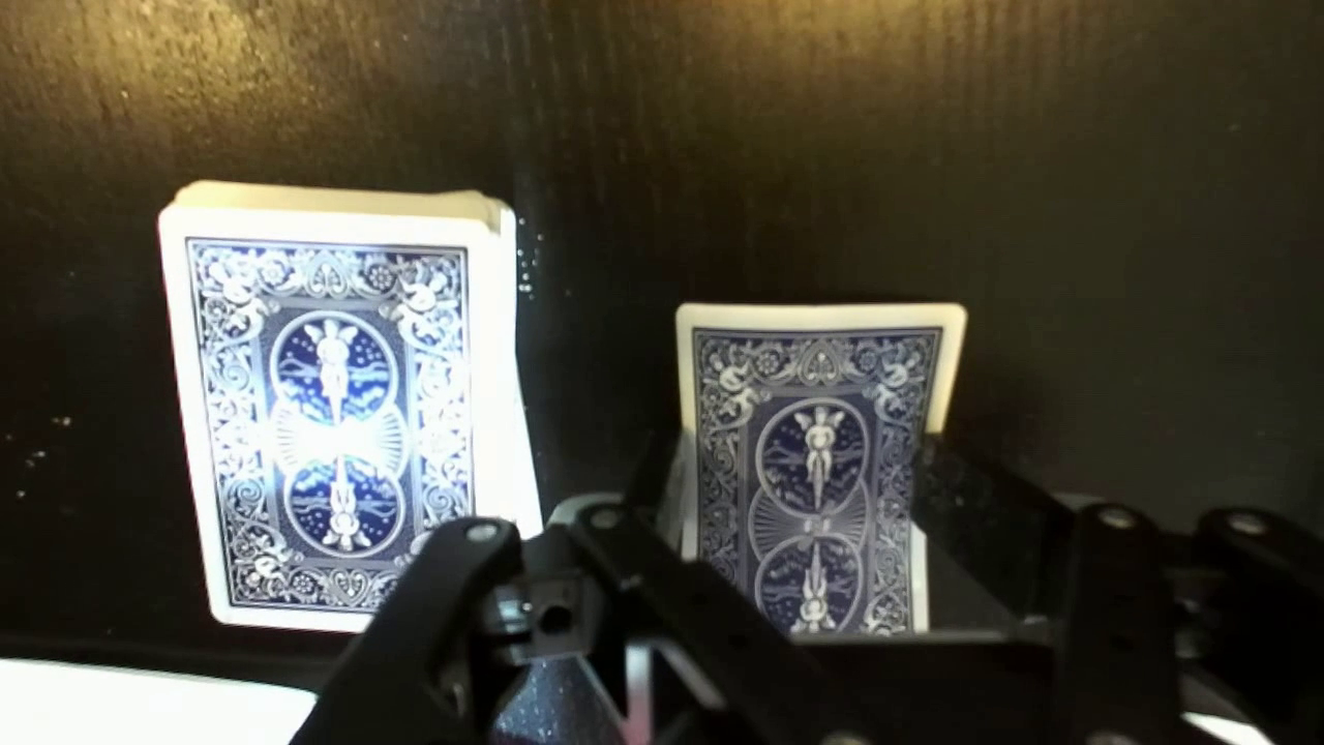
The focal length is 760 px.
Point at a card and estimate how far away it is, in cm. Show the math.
Position in the image: (342, 288)
Endpoints: (183, 416), (517, 387)
Size in pixels = √((517 − 183)² + (416 − 387)²) = 335 px
Real size ≈ 6.8 cm
Distance from the camera = focal length × real size ÷ size in pixels = 760 × 6.8 ÷ 335 = 15.4 cm
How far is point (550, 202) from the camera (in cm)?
15.2
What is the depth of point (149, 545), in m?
0.17
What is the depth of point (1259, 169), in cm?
15.0
